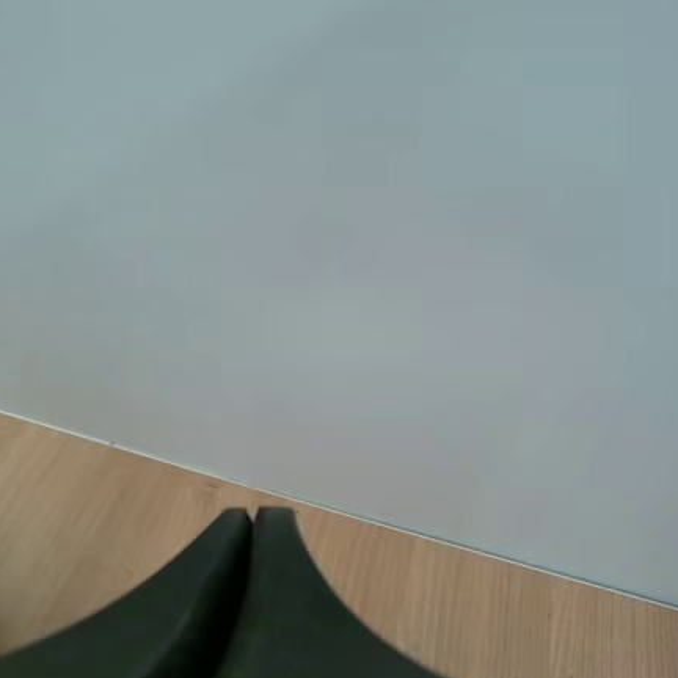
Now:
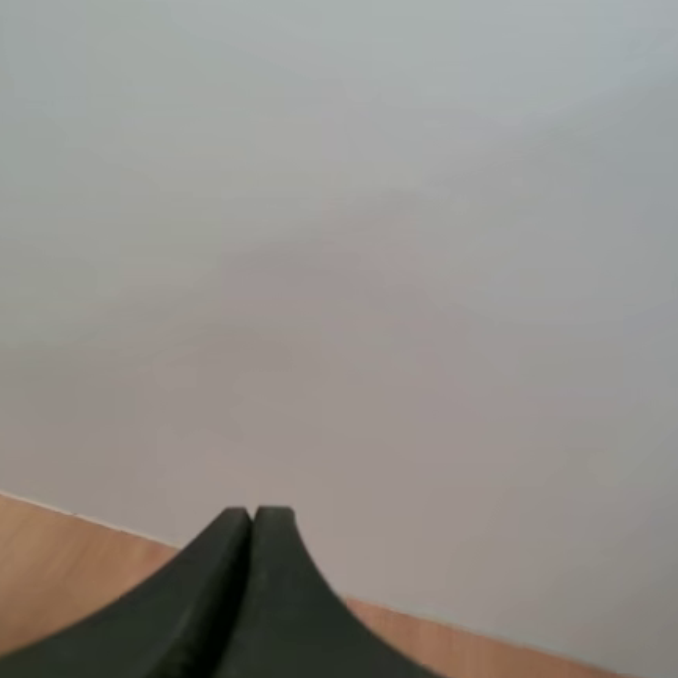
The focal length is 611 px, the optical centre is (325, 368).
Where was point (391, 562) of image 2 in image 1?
[514, 514]
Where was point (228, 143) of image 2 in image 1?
out of view
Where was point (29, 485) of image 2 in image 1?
[57, 409]
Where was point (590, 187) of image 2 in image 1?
out of view
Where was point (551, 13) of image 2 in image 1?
out of view
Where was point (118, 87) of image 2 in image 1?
out of view
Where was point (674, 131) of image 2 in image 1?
out of view
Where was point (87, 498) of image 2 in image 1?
[122, 424]
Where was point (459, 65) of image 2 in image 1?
out of view
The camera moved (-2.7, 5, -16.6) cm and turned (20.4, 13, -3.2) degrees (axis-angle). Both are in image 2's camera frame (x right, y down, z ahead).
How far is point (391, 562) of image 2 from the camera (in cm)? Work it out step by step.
In image 1: (514, 514)
Lens distortion: small
Corrected for the turn = (514, 514) rotated by (-20.4, -13, 3.2) degrees = (371, 773)
Disparity in y = 773 − 562 = 211 px
Pixels from centre = 773 − 368 = 405 px
Depth = (focal length × move down − pixels from centre × move ahead) / disparity = (611 × 5 − 405 × (-16.6)) / 211 = (3055 − (-6723)) / 211 = 9778 / 211 = 46.3 cm
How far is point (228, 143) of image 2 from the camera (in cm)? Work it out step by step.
In image 1: out of view, so can't triangulate
Depth ≈ 35.3 cm
